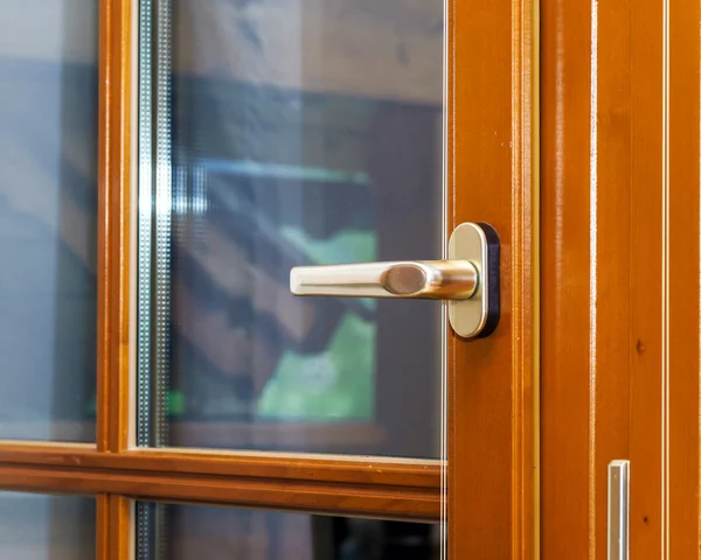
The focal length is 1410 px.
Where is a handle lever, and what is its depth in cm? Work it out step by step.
Position in the image: (423, 279)
Edge pixels: (290, 279), (498, 279)
Size in the image = 498 - 290 = 208 px
Real size ≈ 12.3 cm
Depth = focal length × real size / size in the image = 1410 × 12.3 / 208 = 83.4 cm
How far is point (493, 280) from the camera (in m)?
0.831
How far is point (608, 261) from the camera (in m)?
0.811
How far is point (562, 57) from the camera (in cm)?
82.9
